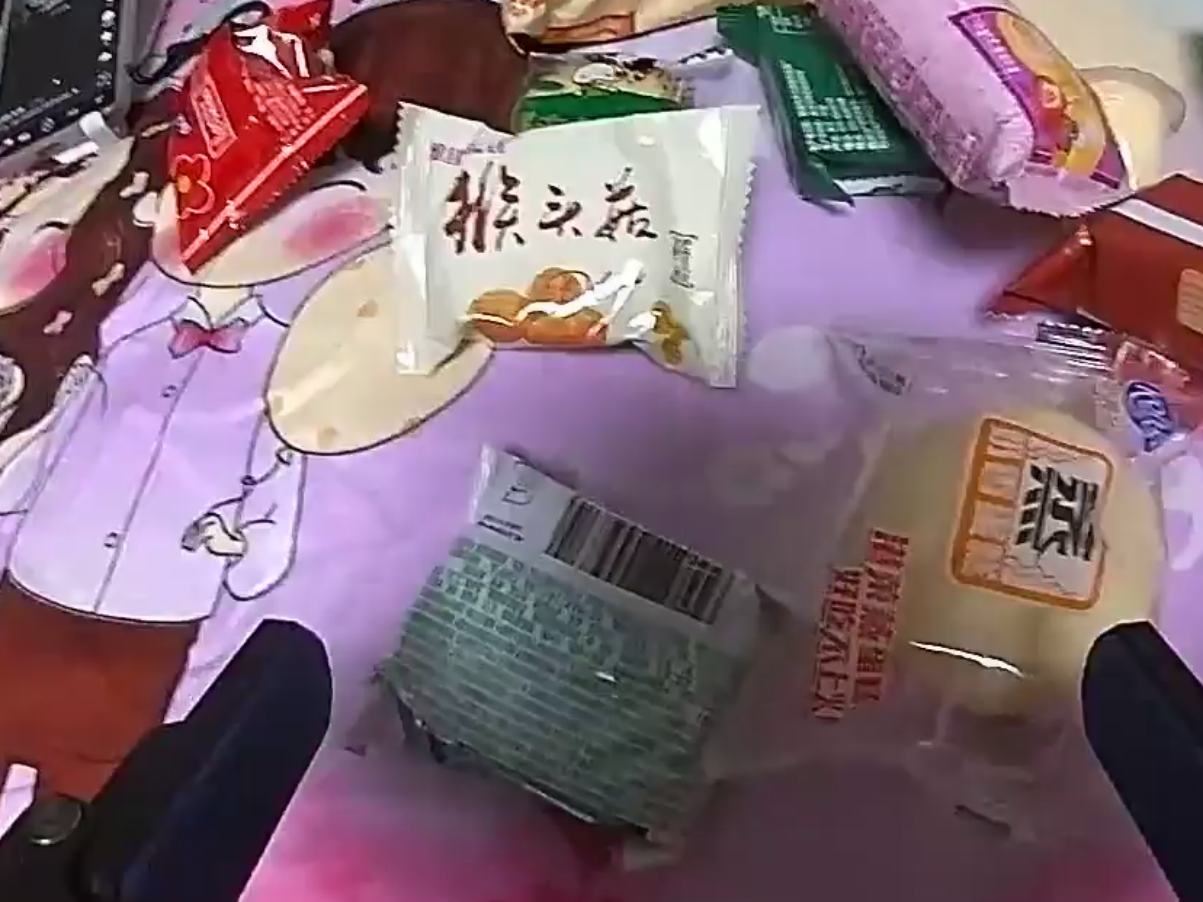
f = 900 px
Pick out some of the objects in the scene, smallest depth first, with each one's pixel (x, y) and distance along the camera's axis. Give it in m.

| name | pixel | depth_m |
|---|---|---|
| clear packaged bread bun | [1004, 517] | 0.136 |
| green snack packet | [580, 655] | 0.146 |
| white cookie packet | [622, 230] | 0.198 |
| green snack packet | [841, 143] | 0.209 |
| green snack packet | [560, 89] | 0.239 |

